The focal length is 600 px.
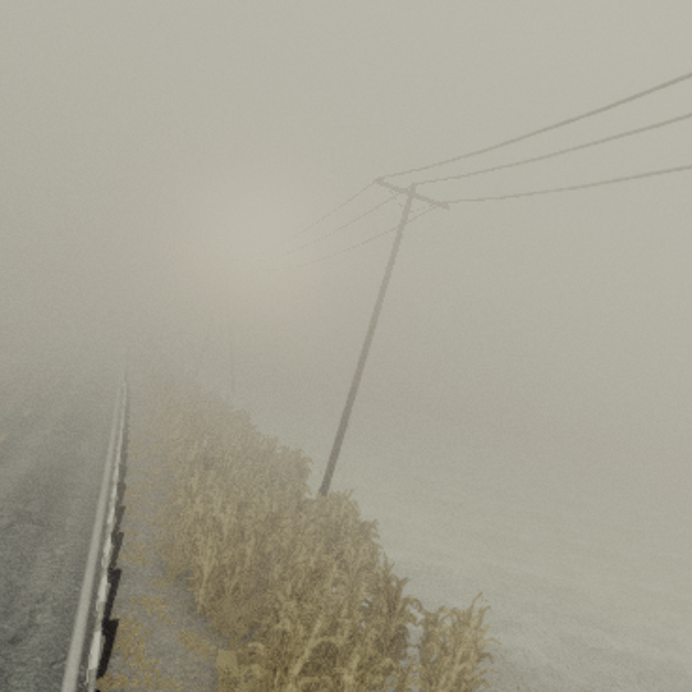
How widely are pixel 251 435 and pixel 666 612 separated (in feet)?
58.7

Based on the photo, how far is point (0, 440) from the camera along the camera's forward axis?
75.1ft

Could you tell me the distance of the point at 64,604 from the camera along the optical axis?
40.7 ft

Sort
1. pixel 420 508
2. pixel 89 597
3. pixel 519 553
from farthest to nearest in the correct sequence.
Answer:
pixel 420 508, pixel 519 553, pixel 89 597

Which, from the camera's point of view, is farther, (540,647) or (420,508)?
(420,508)

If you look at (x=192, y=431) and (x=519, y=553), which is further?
(x=192, y=431)

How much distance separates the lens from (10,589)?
12473 millimetres

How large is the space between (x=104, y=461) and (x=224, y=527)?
9750mm

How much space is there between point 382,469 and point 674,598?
1839 centimetres

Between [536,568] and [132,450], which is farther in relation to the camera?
[132,450]

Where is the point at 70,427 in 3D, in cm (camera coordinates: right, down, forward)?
(-1155, 330, 2757)

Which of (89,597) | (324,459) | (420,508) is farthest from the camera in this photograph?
(324,459)

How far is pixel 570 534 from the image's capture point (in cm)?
3035

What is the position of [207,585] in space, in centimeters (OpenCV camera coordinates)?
(-269, 476, 1321)

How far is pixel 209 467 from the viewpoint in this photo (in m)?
20.3
